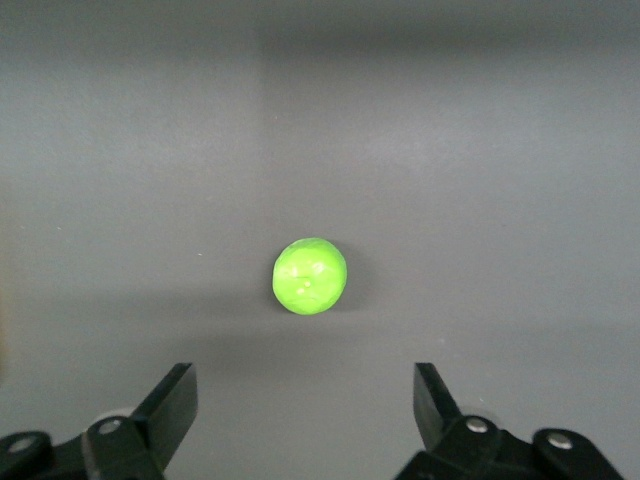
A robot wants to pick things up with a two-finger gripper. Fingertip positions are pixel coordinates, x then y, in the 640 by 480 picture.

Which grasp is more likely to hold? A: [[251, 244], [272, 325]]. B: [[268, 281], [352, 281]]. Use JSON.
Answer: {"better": "B", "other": "misses"}

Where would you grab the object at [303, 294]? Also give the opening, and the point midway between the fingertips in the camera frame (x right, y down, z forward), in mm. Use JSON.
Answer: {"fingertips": [[268, 262], [352, 287]], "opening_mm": 90, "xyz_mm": [-13, 34, 398]}

